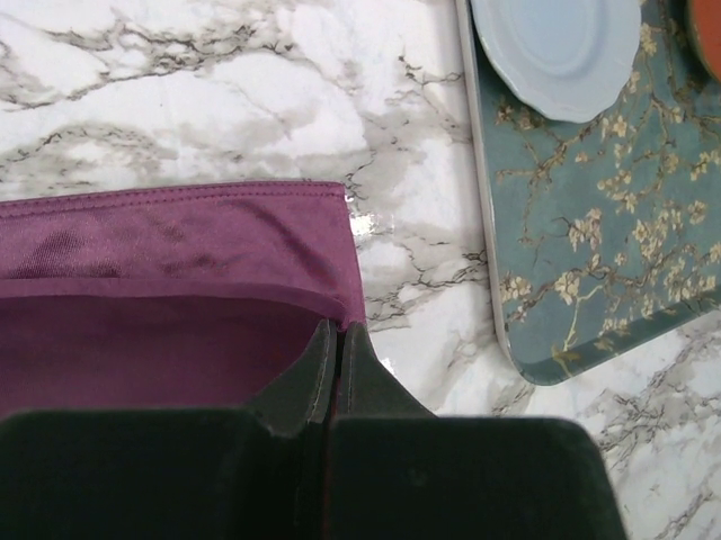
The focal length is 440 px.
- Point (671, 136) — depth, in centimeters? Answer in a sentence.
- The range from the camera to point (671, 136) is 36 centimeters.
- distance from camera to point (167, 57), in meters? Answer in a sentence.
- The estimated depth of point (167, 57) from the camera is 0.19 meters.
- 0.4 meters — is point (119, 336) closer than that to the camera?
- yes
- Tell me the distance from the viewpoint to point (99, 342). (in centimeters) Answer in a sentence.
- From where the picture was taken, point (99, 342) is about 18 centimeters away.
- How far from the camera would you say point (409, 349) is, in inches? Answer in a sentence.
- Point (409, 349) sits 10 inches from the camera.
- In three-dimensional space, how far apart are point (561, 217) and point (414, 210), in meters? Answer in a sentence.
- From point (561, 217) to point (414, 210) it is 0.12 meters.
